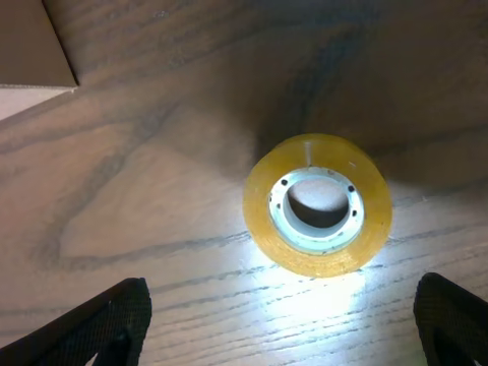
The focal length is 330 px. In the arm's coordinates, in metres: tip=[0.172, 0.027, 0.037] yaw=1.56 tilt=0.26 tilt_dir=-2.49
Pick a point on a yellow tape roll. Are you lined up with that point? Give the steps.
Yellow tape roll: at (317, 203)
Where the gripper would land: (293, 252)
Offset right in the picture ≈ 0.007 m
Offset up in the picture ≈ 0.015 m
Picture right, in the arm's axes = (cos(yaw), sin(yaw)) = (cos(1.56), sin(1.56)) = (0.011, 1.000)
Picture up, in the arm's axes = (-sin(yaw), cos(yaw)) = (-1.000, 0.011)
Move = offset right × picture right + offset up × picture up = 0.007 × (0.011, 1.000) + 0.015 × (-1.000, 0.011) = (-0.015, 0.007) m
Goal = tip + move = (0.172, 0.027) + (-0.015, 0.007) = (0.157, 0.034) m
Distance to move = √((-0.015)² + 0.007²) = 0.017 m
Lined up (within 0.02 m)? 0.017 < 0.02, so yes
